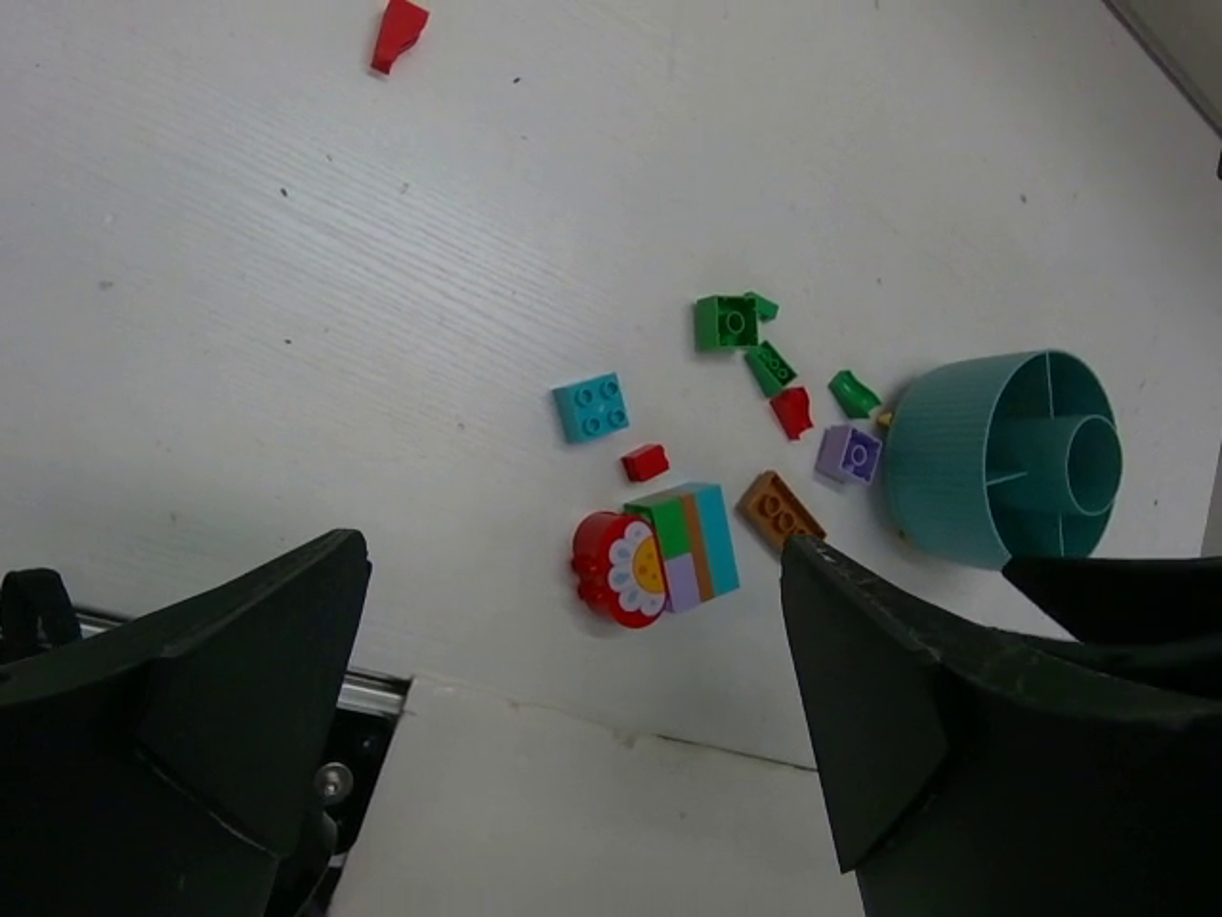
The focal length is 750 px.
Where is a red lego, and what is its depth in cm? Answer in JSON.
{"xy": [646, 463], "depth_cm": 43.4}
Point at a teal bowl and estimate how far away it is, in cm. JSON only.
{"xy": [1003, 469], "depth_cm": 48.0}
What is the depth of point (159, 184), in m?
0.332
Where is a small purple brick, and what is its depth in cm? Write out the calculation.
Position in the image: (850, 453)
Opposite edges: (821, 445), (877, 463)
Span in the image = sqrt((877 - 821)^2 + (463 - 445)^2) = 59 px
True span: about 4.1 cm
Depth = focal length * true span / span in the image = 750 * 4.1 / 59 = 52.1 cm
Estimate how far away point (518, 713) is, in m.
0.413
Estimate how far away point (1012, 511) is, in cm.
50.7
